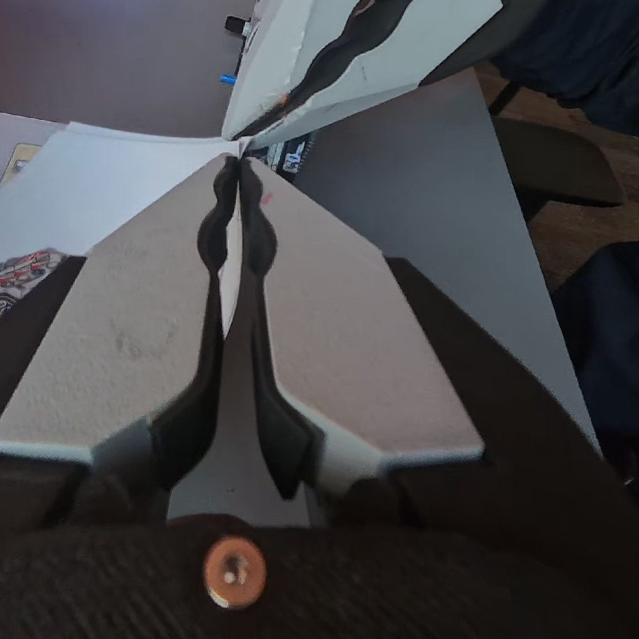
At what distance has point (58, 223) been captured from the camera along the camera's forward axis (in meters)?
0.20

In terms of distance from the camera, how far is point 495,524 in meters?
0.07

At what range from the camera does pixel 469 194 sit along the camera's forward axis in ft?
1.18

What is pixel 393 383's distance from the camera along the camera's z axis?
3.10 inches

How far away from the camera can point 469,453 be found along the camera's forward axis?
7.3cm

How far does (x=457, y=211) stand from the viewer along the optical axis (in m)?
0.35

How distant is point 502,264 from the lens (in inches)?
13.44

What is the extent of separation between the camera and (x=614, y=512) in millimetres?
70

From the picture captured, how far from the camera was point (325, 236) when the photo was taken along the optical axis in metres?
0.10
